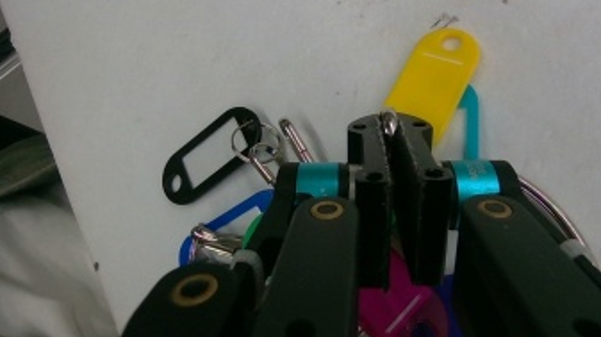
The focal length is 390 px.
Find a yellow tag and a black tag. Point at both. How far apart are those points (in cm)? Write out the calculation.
Yellow tag: at (434, 81), depth ≈ 12.8 cm
Black tag: at (204, 156), depth ≈ 14.9 cm
Offset in the image plane ≈ 8.7 cm
Depth offset = 14.9 - 12.8 = 2.1 cm
Total distance = sqrt(offset in the image plane^2 + depth offset^2) = sqrt(8.7^2 + 2.1^2) = 8.9 cm
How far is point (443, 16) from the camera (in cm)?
13.5
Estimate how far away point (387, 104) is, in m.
0.132
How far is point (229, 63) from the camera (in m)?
0.158
